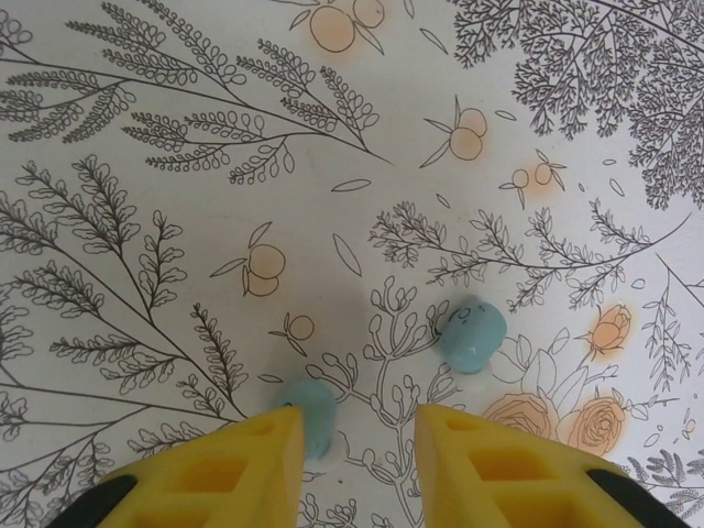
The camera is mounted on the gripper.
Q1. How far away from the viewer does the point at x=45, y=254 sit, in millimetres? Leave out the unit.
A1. 93

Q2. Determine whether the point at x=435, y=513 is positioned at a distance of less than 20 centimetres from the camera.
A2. Yes

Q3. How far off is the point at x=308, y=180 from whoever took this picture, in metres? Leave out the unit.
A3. 0.110

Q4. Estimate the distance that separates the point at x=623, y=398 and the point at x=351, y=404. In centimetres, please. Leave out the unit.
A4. 11.5

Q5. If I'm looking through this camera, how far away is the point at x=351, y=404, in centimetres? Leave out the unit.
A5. 12.5

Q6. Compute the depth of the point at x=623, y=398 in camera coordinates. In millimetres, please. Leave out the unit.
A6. 166

